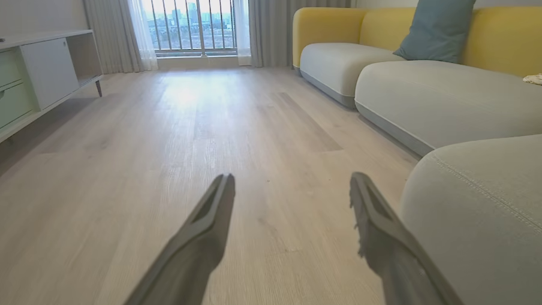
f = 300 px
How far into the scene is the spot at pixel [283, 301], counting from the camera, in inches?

27.0 inches

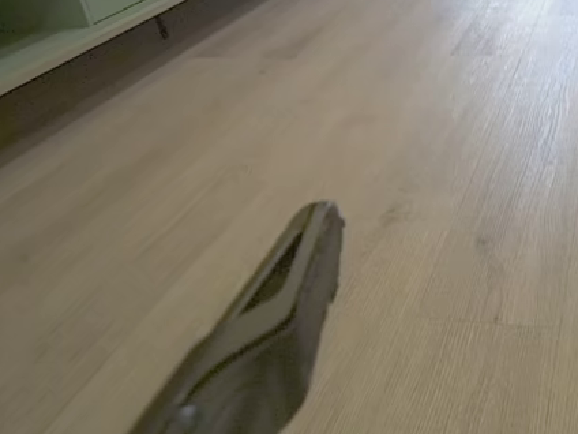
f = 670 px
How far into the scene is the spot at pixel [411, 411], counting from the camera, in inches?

29.5 inches

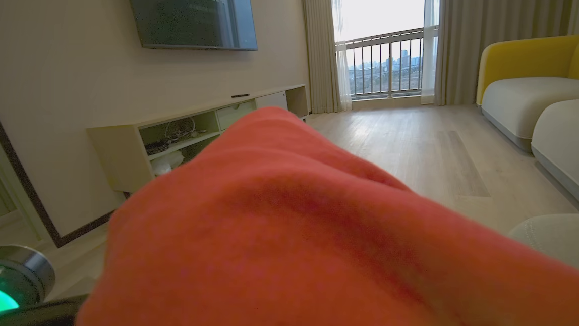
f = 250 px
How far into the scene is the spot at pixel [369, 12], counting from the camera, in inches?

125.0 inches

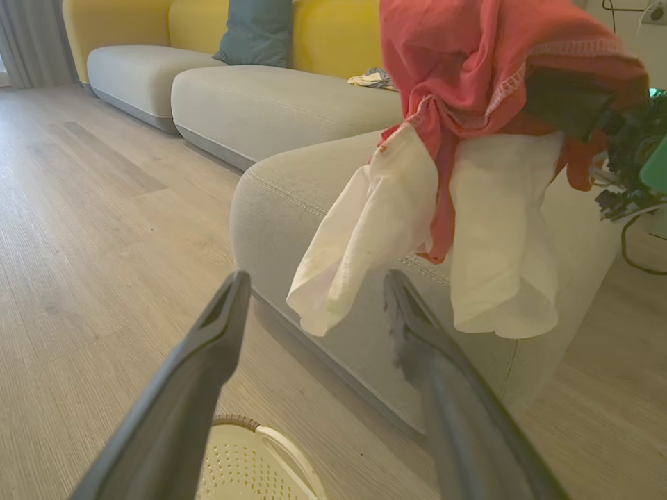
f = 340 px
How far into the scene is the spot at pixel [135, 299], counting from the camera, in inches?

30.6 inches

